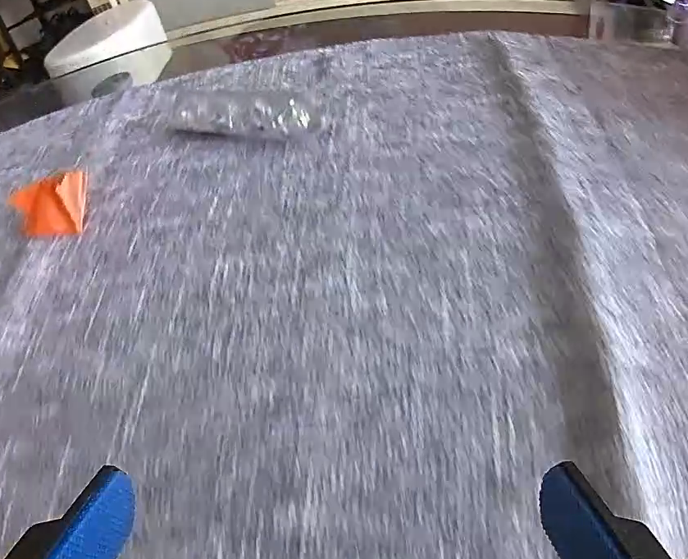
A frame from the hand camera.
- How far away from the viewer does the spot at (429, 278) sit?
(A) 214 mm
(B) 98 mm
- A
- Distance of the spot at (38, 331) relative to the spot at (672, 389)?
(A) 168 mm
(B) 95 mm
(C) 298 mm
- C
- Report the depth value at the spot at (456, 164).
(A) 125 mm
(B) 260 mm
(C) 60 mm
- B
- I want to know how far the spot at (456, 164) is from the spot at (372, 491).
(A) 87 mm
(B) 174 mm
(C) 43 mm
(D) 347 mm
- B
- From where the camera is, is the spot at (38, 331) the more distant one compared to the spot at (672, 389)?
(A) Yes
(B) No
- A
- Less than 80 mm from the camera: is that where the spot at (628, 413) is?
(A) Yes
(B) No
- B
- How far is the spot at (233, 552) from the spot at (429, 278)?
(A) 205 mm
(B) 57 mm
(C) 87 mm
(D) 134 mm
- D
- distance camera the spot at (233, 552)
(A) 87 mm
(B) 151 mm
- B
